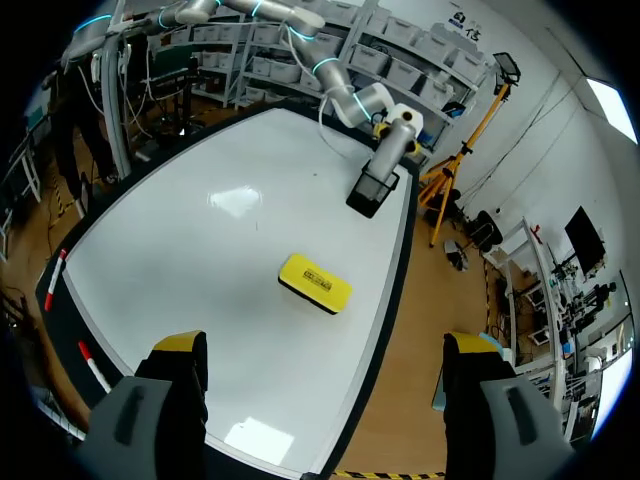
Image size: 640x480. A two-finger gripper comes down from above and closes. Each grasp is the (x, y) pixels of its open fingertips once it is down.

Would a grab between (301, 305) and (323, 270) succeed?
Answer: Yes

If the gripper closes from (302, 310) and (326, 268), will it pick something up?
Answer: Yes

